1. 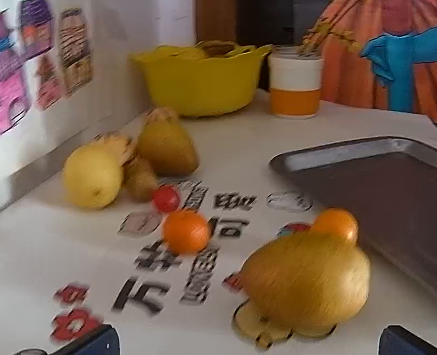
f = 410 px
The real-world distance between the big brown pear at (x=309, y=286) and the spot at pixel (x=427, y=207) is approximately twenty-one centimetres.
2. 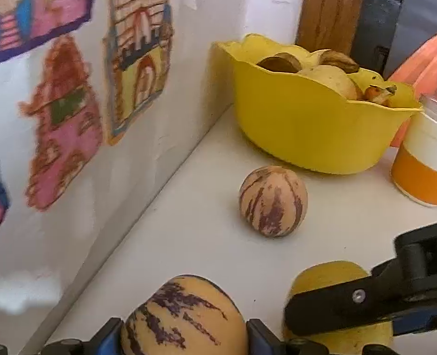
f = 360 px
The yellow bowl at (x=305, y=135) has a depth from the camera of thirty centimetres.
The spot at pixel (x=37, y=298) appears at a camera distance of twelve centimetres.
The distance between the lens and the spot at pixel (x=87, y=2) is eleven centimetres.
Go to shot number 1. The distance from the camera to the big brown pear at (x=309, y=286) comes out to nineteen centimetres.
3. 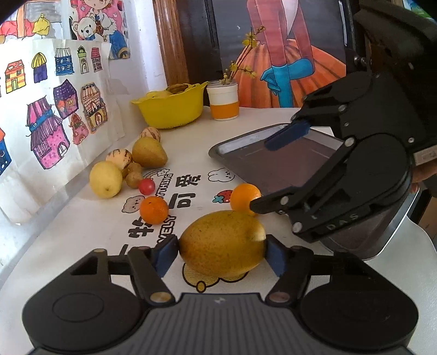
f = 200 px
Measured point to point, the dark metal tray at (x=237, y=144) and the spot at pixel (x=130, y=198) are twenty-one centimetres apart.
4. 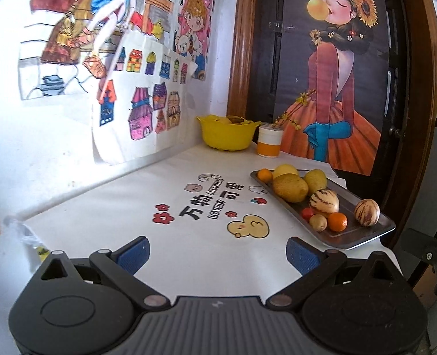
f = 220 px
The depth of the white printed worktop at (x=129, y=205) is thirty centimetres.
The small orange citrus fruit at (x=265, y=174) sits forty-five centimetres from the camera.
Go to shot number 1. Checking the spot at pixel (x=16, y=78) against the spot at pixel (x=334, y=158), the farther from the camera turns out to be the spot at pixel (x=334, y=158).
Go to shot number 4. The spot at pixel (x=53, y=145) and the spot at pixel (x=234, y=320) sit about thirty-one centimetres from each other.
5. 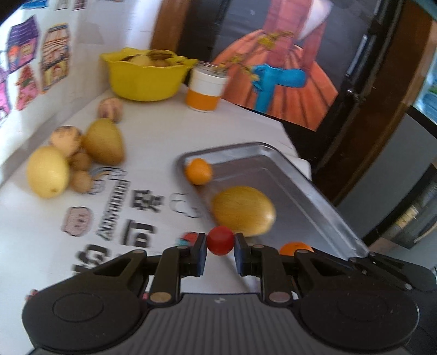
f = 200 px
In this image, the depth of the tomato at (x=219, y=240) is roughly thirteen centimetres.
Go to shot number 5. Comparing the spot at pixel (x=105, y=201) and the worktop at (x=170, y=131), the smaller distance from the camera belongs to the spot at pixel (x=105, y=201).
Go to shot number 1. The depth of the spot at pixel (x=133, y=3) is sixty centimetres.
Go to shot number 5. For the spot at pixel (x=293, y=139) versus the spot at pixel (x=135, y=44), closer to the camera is the spot at pixel (x=135, y=44).
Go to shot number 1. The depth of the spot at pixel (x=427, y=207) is thirty-three centimetres.
